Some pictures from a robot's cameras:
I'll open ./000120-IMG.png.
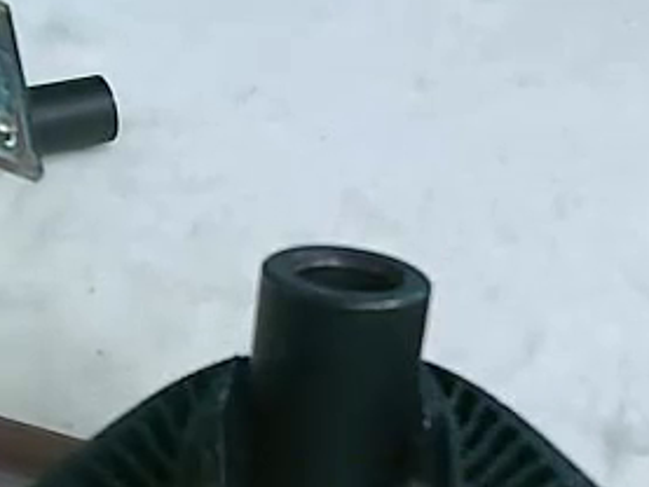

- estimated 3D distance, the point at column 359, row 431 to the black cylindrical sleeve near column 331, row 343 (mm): 11
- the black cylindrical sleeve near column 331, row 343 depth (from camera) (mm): 121
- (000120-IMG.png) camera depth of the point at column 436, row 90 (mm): 323
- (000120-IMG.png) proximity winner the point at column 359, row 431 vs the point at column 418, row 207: point at column 359, row 431
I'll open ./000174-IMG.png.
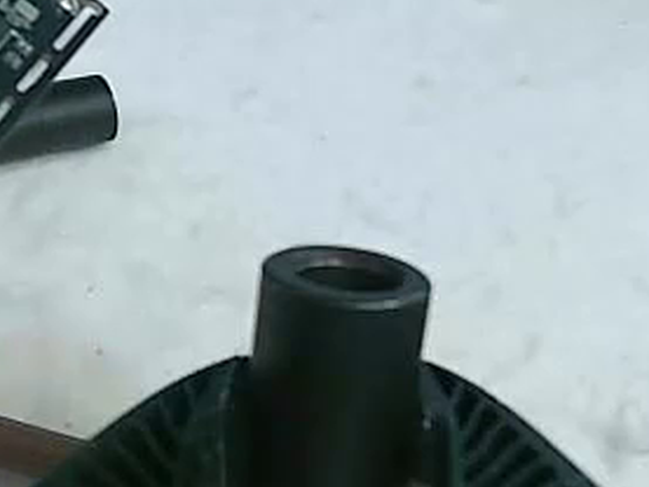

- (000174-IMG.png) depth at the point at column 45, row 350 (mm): 237
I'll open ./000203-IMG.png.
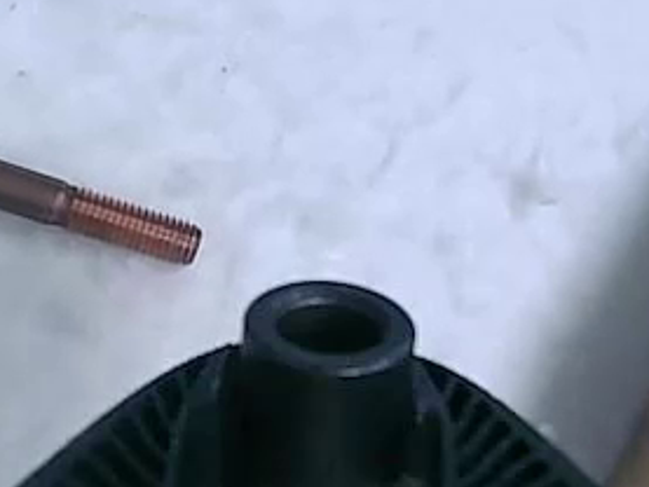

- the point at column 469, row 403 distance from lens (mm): 120
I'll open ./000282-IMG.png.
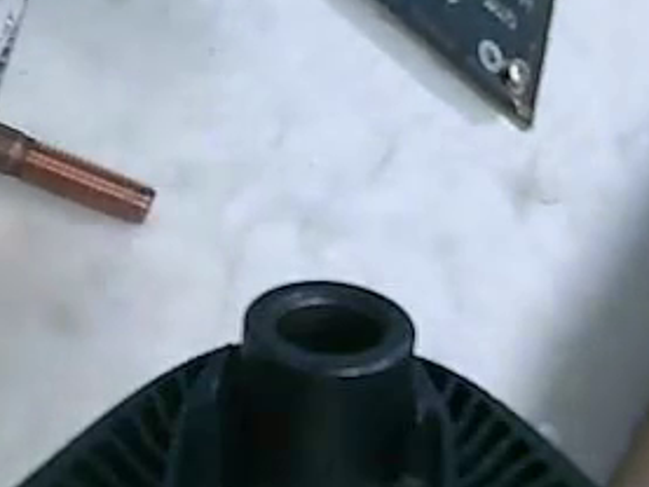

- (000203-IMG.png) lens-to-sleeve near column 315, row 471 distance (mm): 121
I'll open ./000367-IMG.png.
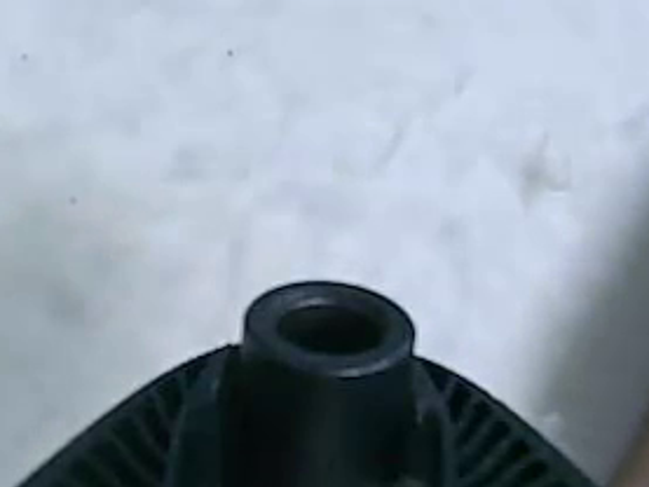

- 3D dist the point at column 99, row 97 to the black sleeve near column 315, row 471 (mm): 137
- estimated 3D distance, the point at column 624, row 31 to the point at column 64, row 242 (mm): 159
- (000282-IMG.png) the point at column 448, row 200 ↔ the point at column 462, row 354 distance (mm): 39
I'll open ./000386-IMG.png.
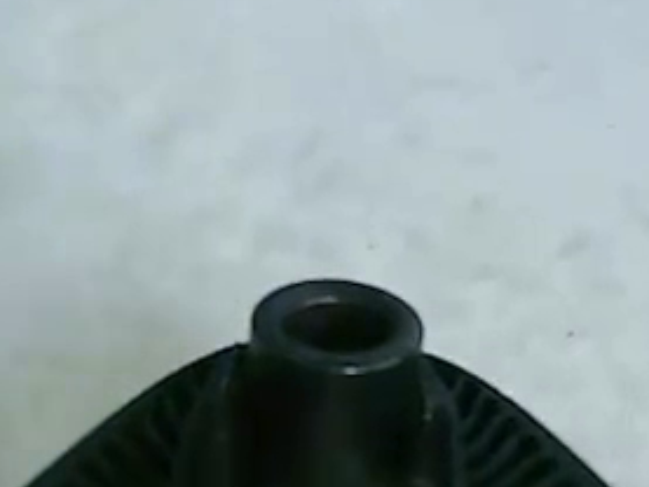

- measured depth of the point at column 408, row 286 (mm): 236
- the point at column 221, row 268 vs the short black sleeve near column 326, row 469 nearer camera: short black sleeve near column 326, row 469
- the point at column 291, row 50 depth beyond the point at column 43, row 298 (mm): 59
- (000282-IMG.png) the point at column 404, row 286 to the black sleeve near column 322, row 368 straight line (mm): 125
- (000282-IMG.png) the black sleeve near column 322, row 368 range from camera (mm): 114
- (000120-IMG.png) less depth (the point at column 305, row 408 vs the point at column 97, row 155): point at column 305, row 408
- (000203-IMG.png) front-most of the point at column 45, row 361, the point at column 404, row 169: point at column 45, row 361
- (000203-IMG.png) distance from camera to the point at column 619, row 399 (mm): 239
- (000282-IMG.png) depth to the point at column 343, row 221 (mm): 242
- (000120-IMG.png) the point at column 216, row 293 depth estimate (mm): 255
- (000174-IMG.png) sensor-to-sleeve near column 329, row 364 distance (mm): 118
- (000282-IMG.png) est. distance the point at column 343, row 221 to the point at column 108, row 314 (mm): 57
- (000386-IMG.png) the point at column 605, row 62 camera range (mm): 296
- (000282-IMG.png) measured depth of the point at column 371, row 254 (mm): 240
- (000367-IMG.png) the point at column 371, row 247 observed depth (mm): 236
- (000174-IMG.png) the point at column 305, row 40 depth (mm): 328
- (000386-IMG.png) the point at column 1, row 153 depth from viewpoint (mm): 237
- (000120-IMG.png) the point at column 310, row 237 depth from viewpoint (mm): 273
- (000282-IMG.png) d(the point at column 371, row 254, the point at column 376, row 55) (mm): 56
